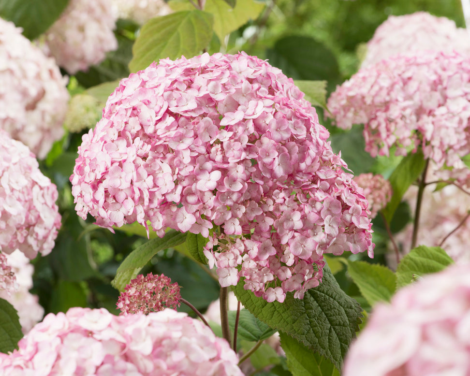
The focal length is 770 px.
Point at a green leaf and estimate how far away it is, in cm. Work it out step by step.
Location: (312, 317)
Edge pixels: (235, 295), (357, 328)
Apparent span = √((357 − 235)² + (328 − 295)²) = 126 px
Actual span ≈ 8.0 cm
Depth = focal length × actual span ÷ apparent span = 770 × 8.0 ÷ 126 = 48.9 cm
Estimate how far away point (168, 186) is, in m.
0.451
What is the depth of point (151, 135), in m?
0.468
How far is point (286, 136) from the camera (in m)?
0.459
